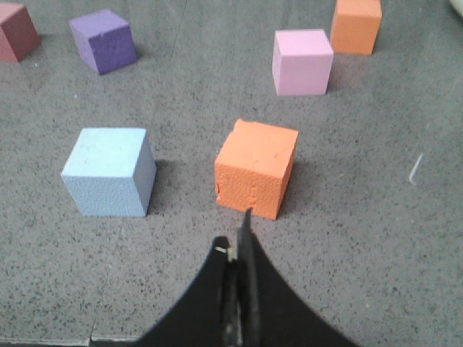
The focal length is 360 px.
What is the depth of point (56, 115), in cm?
43.6
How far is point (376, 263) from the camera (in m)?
0.30
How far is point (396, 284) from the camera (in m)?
0.29
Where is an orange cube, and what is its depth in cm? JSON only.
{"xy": [255, 160], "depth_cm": 29.9}
